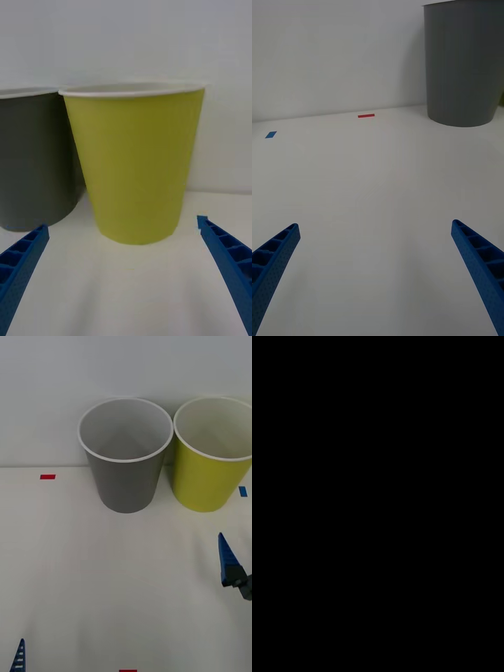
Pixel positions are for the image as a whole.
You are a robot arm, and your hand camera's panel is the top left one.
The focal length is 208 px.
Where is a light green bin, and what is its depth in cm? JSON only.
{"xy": [136, 163], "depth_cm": 25.1}
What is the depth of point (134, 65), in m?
0.37
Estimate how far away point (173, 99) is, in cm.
21.2
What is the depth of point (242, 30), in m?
0.32
